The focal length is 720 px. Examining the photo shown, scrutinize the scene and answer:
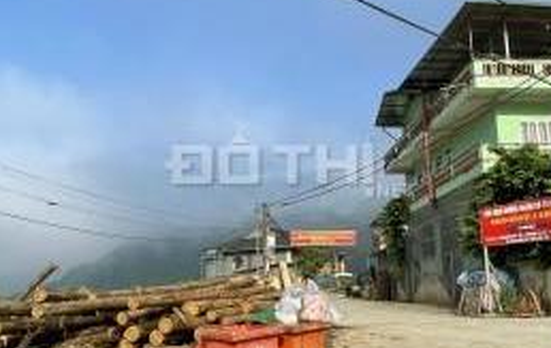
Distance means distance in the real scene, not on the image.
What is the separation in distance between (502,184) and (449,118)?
9090 mm

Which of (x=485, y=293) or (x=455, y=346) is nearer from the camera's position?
(x=455, y=346)

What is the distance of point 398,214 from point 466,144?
5.76m

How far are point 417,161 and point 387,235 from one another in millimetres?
4017

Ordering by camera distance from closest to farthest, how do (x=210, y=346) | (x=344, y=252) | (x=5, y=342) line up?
(x=210, y=346) → (x=5, y=342) → (x=344, y=252)

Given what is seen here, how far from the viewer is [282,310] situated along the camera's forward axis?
7.82 metres

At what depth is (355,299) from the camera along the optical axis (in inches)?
1559

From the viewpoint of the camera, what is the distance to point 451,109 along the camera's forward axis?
28.1 metres

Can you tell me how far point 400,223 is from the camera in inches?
1321

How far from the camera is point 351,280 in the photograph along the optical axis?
171 feet

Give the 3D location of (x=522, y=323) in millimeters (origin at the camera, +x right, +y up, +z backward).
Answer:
(5217, -3163, -15027)

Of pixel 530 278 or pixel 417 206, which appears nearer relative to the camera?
pixel 530 278

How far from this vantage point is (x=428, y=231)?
100 ft

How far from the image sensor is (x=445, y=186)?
28.5 metres

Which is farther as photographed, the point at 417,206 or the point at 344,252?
the point at 344,252

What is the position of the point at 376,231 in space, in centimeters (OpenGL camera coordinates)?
(544, -310, -3838)

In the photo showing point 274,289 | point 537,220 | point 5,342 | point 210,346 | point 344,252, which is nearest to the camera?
point 210,346

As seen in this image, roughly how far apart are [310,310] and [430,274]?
2253cm

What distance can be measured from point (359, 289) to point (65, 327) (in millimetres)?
33681

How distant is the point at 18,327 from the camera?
34.6 feet

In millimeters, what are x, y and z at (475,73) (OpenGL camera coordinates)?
(7062, 3520, -25499)

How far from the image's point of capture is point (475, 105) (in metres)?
27.1

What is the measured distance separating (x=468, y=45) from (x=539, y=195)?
10901mm
